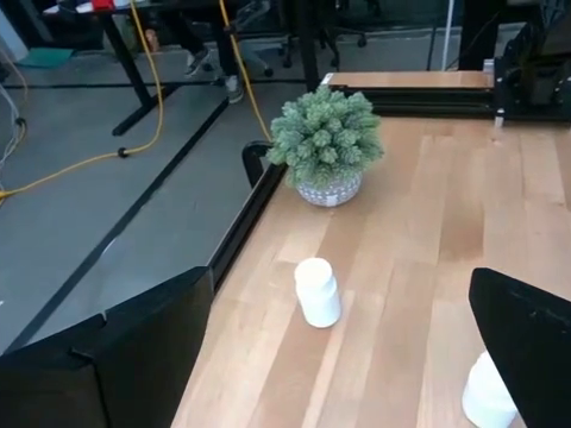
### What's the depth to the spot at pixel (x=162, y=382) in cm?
I'd estimate 6.8 centimeters.

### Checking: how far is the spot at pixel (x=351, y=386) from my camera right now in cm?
It's roughly 34.9 centimeters from the lens.

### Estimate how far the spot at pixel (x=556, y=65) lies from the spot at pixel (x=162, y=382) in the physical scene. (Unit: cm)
approx 66.8 centimeters

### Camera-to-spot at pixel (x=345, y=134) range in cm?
The camera is 44.9 centimeters from the spot at pixel (x=345, y=134).

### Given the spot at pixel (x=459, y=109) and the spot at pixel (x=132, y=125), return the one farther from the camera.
My answer is the spot at pixel (x=132, y=125).

